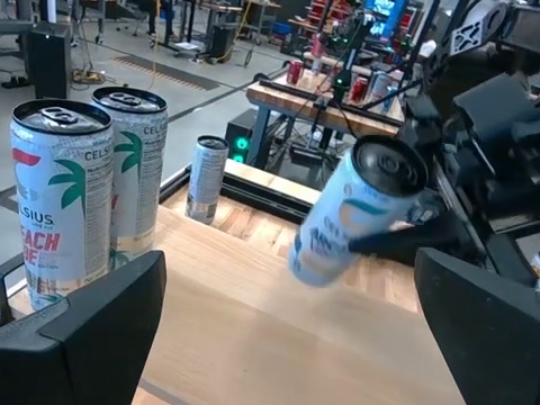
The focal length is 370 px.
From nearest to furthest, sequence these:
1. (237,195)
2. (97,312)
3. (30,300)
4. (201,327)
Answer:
(97,312) < (30,300) < (201,327) < (237,195)

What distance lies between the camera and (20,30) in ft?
10.085

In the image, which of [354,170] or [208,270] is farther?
[208,270]

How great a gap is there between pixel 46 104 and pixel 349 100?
72.03 inches

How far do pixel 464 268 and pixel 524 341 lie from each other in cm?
2.4

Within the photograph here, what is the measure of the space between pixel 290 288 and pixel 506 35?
1.098 feet

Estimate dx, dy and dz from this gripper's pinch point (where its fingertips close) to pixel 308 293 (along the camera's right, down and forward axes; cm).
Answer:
(3.4, 7.3, 26.4)

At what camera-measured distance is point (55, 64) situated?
3024mm

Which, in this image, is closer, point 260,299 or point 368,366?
point 368,366

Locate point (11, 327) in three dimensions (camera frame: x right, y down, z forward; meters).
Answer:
(-0.045, 0.022, 0.061)

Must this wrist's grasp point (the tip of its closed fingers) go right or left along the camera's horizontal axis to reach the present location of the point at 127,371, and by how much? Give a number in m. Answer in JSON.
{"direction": "left", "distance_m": 0.038}

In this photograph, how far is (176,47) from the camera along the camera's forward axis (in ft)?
17.417

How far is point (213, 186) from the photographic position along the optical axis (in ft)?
2.113

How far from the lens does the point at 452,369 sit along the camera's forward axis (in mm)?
90

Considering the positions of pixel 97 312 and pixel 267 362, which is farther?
pixel 267 362

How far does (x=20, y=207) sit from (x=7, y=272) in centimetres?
6.9

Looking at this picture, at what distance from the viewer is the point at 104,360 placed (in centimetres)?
7.0

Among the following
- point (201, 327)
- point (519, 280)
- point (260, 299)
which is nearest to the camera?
point (519, 280)

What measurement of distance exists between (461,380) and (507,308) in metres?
0.026

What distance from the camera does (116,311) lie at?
0.245 ft

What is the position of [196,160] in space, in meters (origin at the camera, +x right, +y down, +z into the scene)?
(-0.128, -0.073, 0.626)

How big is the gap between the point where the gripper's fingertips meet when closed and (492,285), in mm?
52

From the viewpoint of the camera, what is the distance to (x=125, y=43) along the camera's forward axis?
5227 mm

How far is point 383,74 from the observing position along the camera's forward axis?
1943 millimetres

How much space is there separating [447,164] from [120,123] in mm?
240

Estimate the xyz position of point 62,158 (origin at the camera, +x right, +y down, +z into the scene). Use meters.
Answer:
(-0.118, -0.025, 0.202)

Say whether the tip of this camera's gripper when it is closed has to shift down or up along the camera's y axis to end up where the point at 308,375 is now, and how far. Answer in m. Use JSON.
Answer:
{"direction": "down", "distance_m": 0.118}
